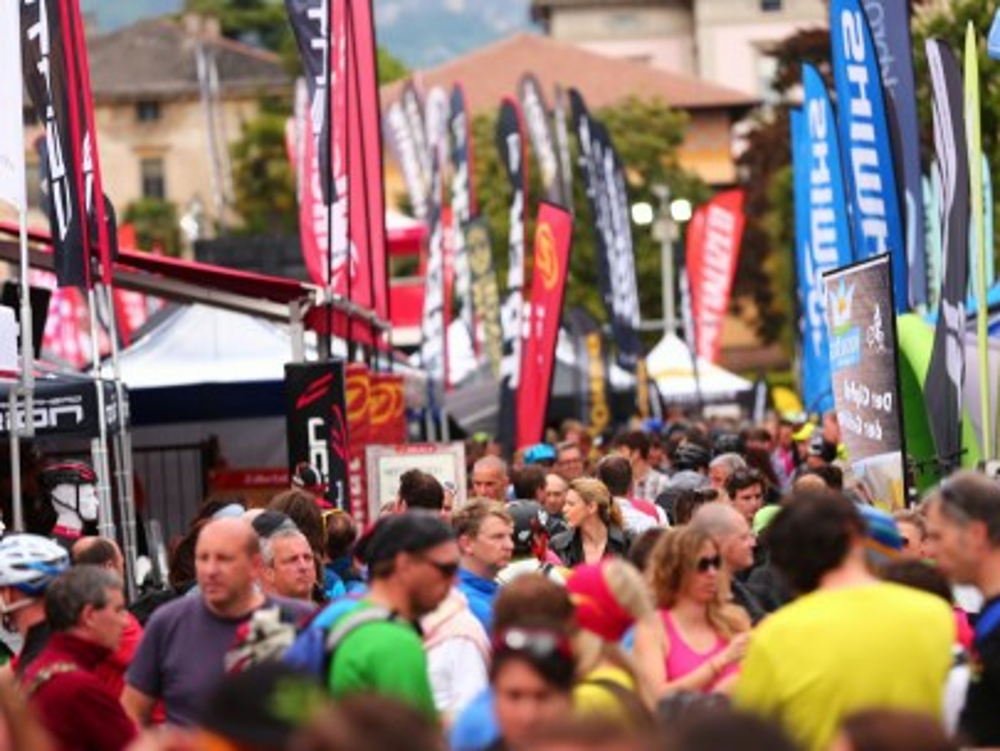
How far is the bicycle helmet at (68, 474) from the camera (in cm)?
1607.8
